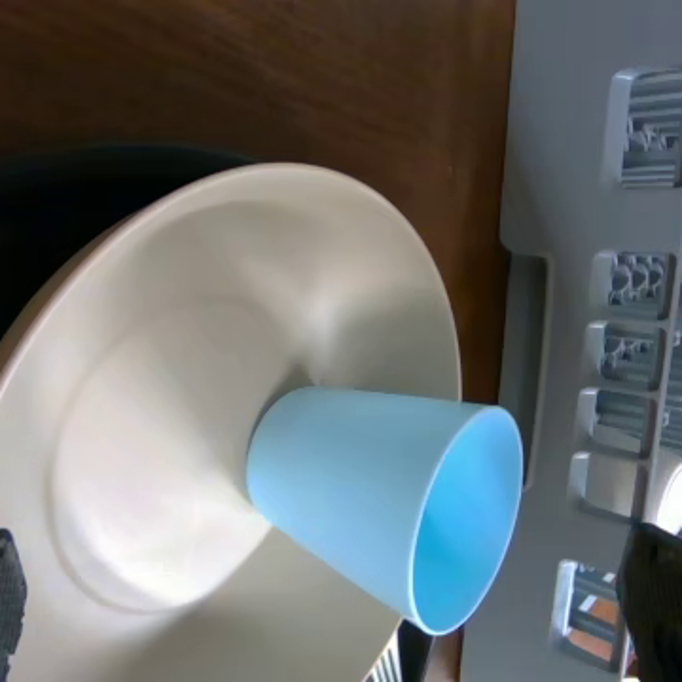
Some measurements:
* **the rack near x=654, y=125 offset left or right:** Right 0.18 metres.
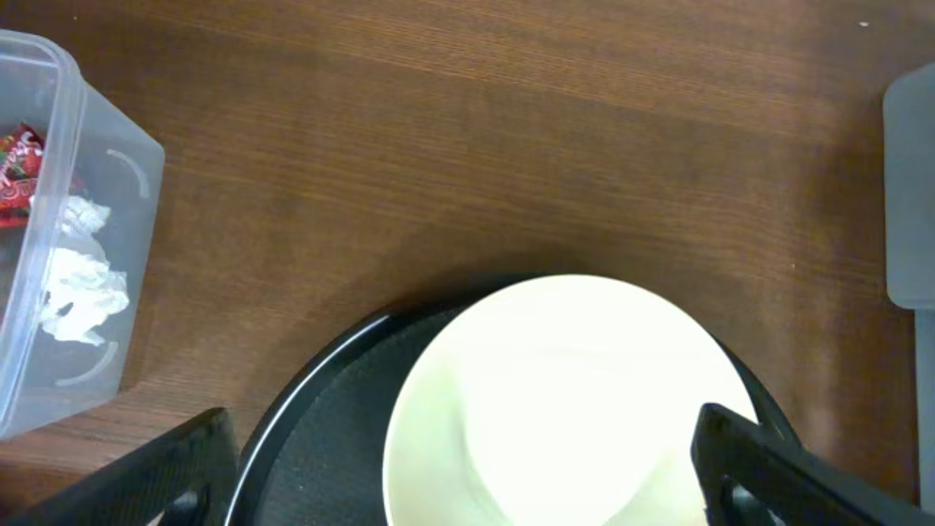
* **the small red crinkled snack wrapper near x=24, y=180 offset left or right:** Left 0.25 metres.
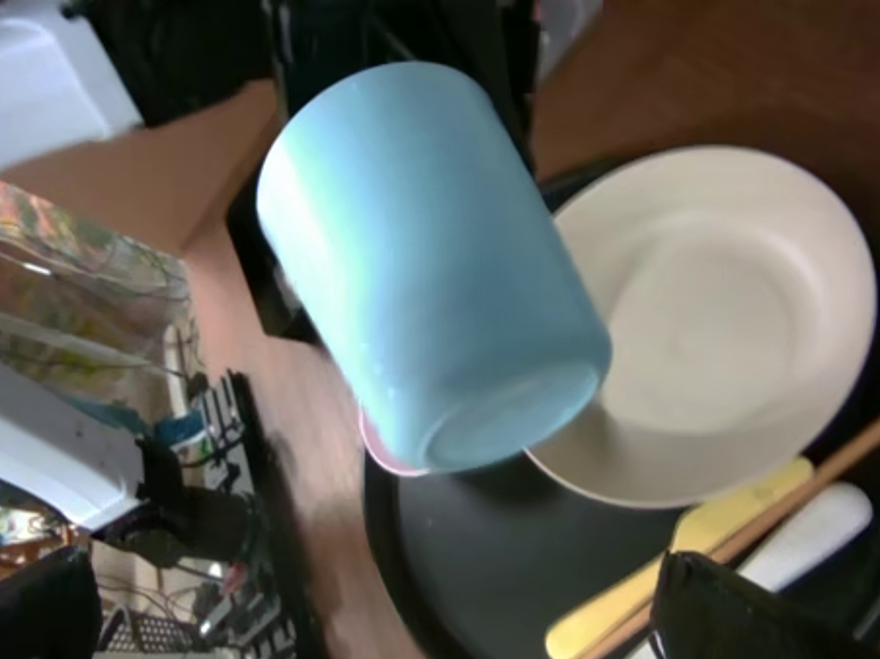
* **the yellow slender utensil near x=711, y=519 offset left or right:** Right 0.17 metres.
